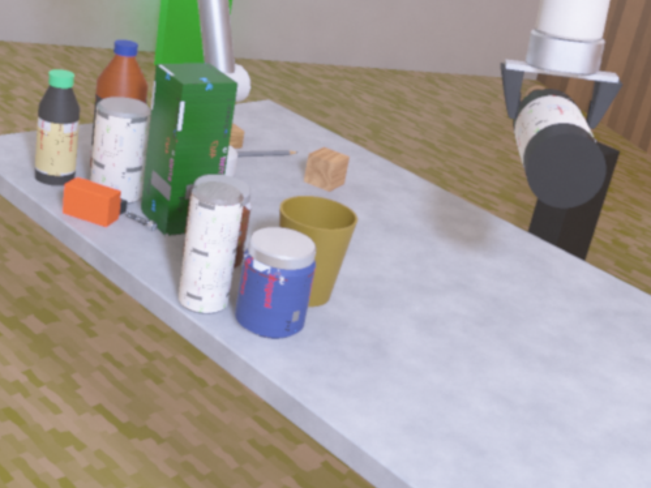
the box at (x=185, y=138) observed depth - 1163 mm
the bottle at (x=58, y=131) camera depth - 1252 mm
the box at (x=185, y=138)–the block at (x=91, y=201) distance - 140 mm
